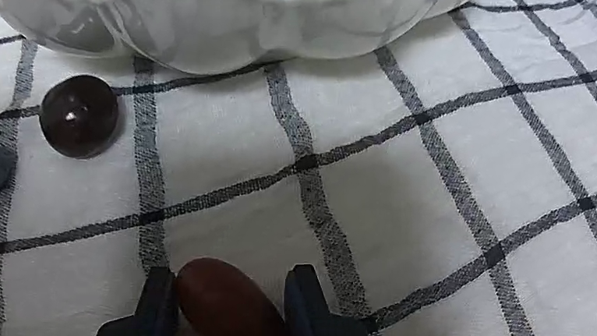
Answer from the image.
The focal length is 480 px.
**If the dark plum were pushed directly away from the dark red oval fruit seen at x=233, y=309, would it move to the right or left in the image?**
left

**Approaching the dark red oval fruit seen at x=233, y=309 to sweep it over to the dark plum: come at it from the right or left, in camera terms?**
right

